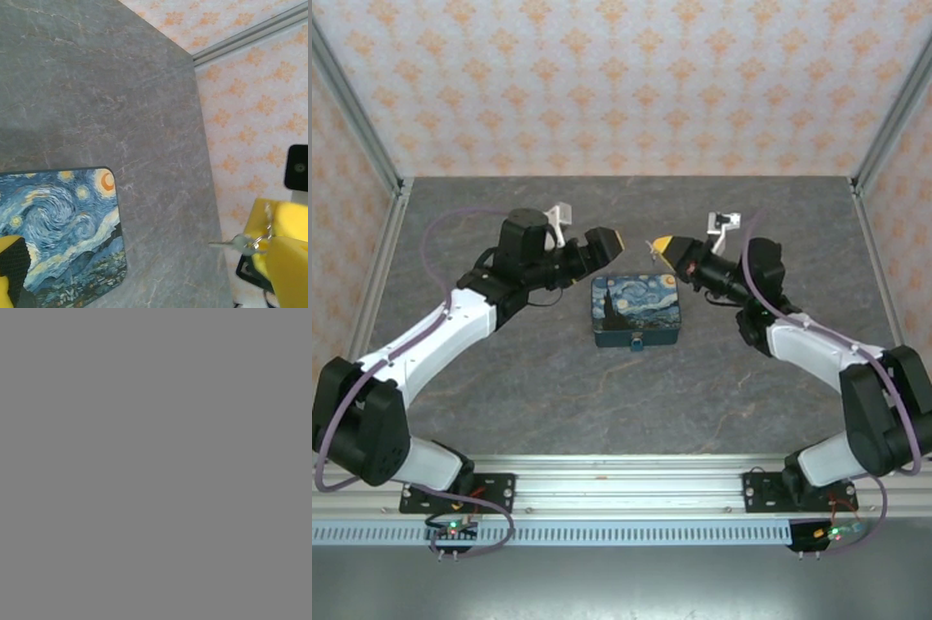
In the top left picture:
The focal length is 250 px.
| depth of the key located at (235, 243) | 16.2 centimetres |
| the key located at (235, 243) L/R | right |
